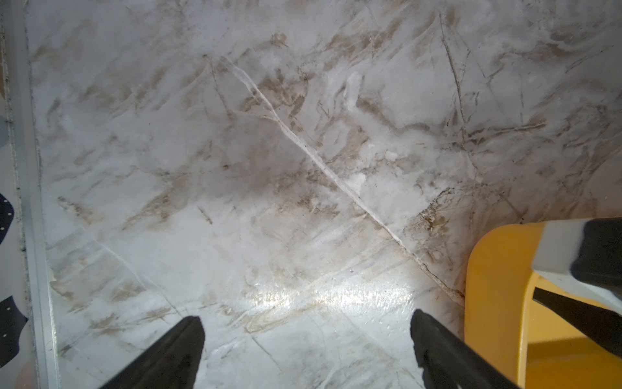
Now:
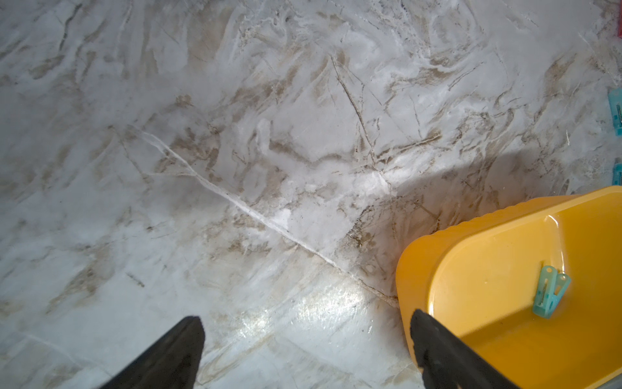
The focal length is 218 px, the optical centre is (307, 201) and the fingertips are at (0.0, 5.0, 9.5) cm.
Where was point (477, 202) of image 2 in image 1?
[571, 207]
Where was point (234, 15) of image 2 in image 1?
out of view
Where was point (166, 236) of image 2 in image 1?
[239, 178]
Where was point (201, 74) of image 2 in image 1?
[301, 13]
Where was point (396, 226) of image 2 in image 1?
[473, 216]
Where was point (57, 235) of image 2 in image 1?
[142, 156]
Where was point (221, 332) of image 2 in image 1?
[276, 285]
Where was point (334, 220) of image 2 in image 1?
[409, 195]
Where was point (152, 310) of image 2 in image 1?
[216, 248]
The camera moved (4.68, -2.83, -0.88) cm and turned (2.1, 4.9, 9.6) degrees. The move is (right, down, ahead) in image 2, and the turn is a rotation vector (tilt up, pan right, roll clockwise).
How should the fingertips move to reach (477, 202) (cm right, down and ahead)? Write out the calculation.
In image 1: (571, 207)
Lens distortion: small
Corrected for the turn = (571, 207) rotated by (-2.1, -4.9, -9.6) degrees = (527, 175)
Disparity in x = 527 - 477 = 50 px
Pixels from centre = 527 - 307 = 220 px
Depth = (focal length * move right - pixels from centre * move ahead) / disparity = (218 * 4.68 - 220 * (-0.88)) / 50 = (1020.24 - (-193.6)) / 50 = 1213.84 / 50 = 24.3 cm
Right of the camera = (x - centre x) * depth / focal length = (477 - 307) * 24.3 / 218 = 18.9 cm
Down from the camera = (y - centre y) * depth / focal length = (202 - 201) * 24.3 / 218 = 0.1 cm
Offset = (right, down, depth) - fingertips = (18.9, 0.1, 24.3) - (0.0, 5.0, 9.5) = (18.9, -4.9, 14.8) cm
Would the fingertips close on that exact spot? no
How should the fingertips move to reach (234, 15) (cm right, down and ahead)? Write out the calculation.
In image 1: out of view, so can't triangulate
Depth ~ 18.9 cm
Right of the camera ~ -6.4 cm
Down from the camera ~ -15.1 cm
Offset = (right, down, depth) - fingertips = (-6.4, -15.1, 18.9) - (0.0, 5.0, 9.5) = (-6.4, -20.1, 9.4) cm
Would the fingertips close on that exact spot? no
